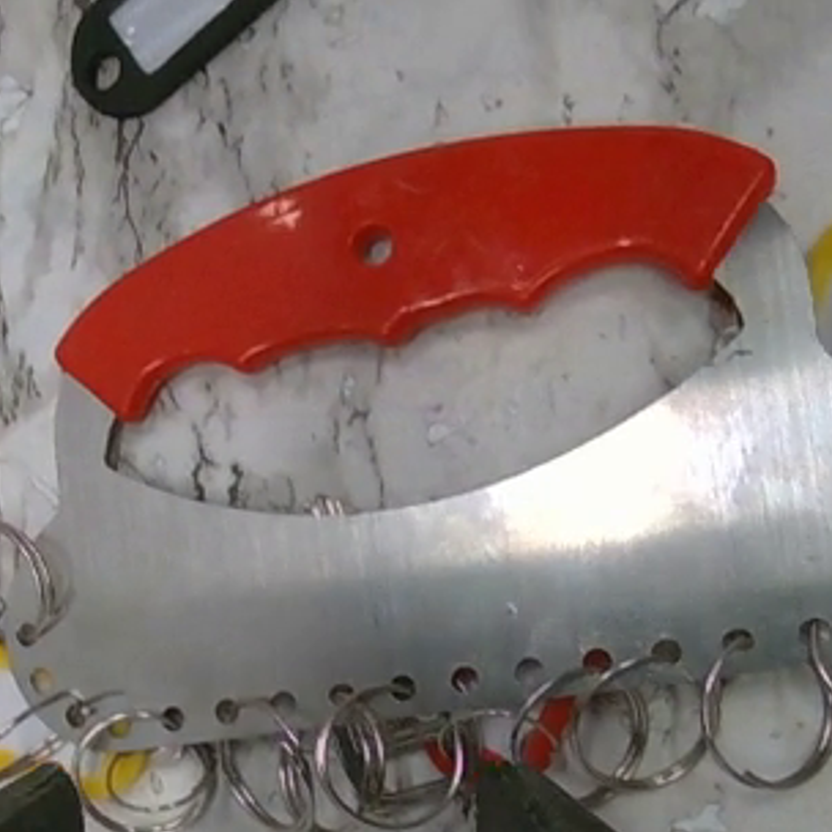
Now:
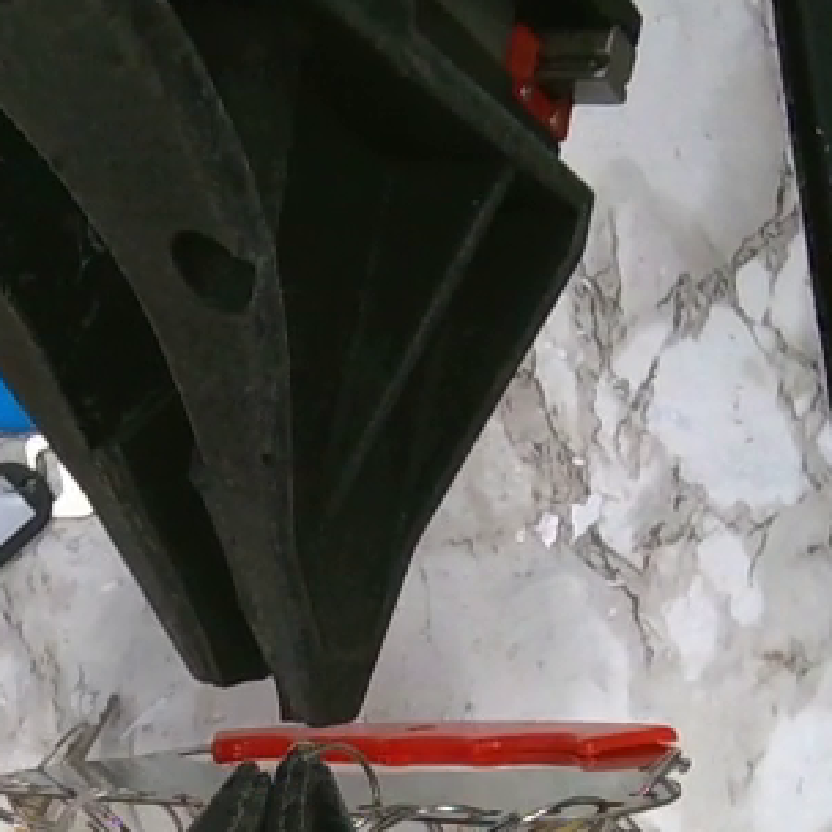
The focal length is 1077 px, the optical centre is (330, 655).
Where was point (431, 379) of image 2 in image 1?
moved
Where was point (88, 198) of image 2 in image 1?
moved
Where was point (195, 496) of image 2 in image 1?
moved
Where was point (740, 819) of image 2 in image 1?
out of view
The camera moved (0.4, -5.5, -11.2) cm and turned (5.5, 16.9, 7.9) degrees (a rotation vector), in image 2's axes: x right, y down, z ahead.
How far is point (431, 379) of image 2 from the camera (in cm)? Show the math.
In image 1: it moved, so can't triangulate
Depth ≈ 14.5 cm
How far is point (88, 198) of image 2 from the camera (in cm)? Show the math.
In image 1: it moved, so can't triangulate
Depth ≈ 9.2 cm
